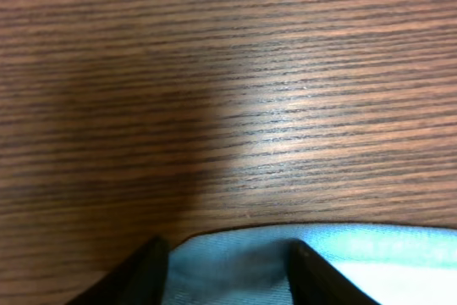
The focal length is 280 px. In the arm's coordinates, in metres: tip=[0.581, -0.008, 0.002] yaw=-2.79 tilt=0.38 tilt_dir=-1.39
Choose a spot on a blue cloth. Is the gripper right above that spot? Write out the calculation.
Blue cloth: at (421, 266)
Spot straight below the gripper: (226, 246)
Offset right in the picture ≈ 0.075 m
Offset up in the picture ≈ -0.010 m
Picture right, in the arm's axes = (cos(yaw), sin(yaw)) = (cos(-2.79), sin(-2.79)) = (-0.939, -0.344)
Picture up, in the arm's axes = (-sin(yaw), cos(yaw)) = (0.344, -0.939)
Move = offset right × picture right + offset up × picture up = 0.075 × (-0.939, -0.344) + (-0.010) × (0.344, -0.939) = (-0.074, -0.016) m
New position = tip + move = (0.581, -0.008) + (-0.074, -0.016) = (0.507, -0.024) m
Distance to move = √((-0.074)² + (-0.016)²) = 0.076 m
Lined up (within 0.02 m)? 0.076 ≥ 0.02, so no
